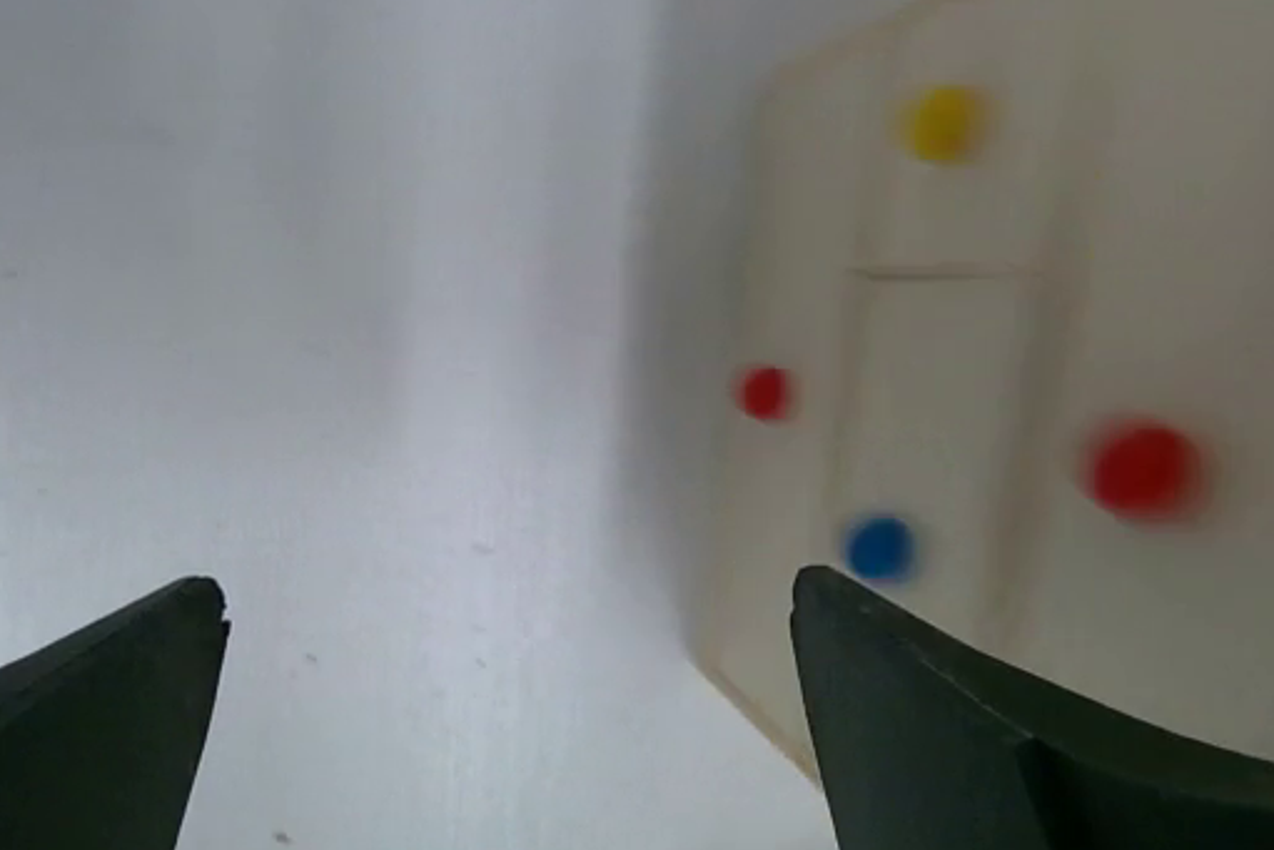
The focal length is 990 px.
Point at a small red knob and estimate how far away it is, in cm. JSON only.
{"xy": [1148, 464], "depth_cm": 17.8}
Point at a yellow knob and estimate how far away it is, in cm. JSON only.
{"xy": [943, 133], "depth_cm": 24.3}
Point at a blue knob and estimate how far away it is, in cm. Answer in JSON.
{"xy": [881, 547], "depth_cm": 26.3}
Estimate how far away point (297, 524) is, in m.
0.350
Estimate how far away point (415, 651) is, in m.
0.367
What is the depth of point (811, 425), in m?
0.303
